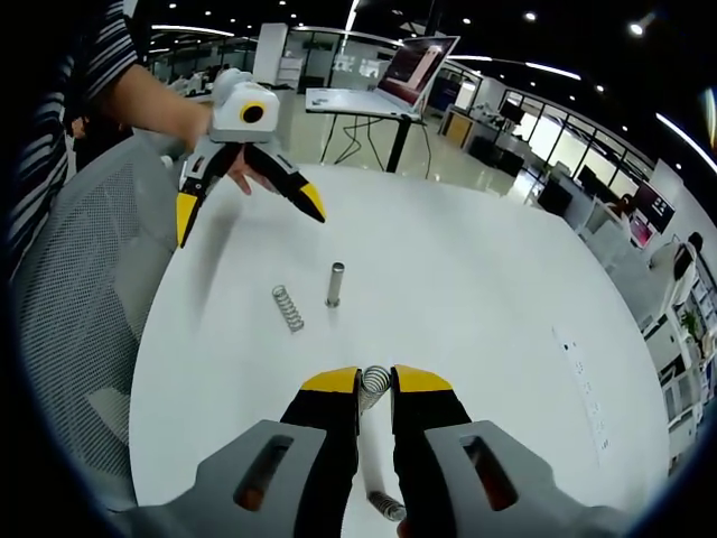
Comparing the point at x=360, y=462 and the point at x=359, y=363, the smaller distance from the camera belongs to the point at x=360, y=462.
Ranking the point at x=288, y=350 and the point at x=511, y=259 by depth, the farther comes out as the point at x=511, y=259.
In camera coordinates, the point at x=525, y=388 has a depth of 8.6 inches.
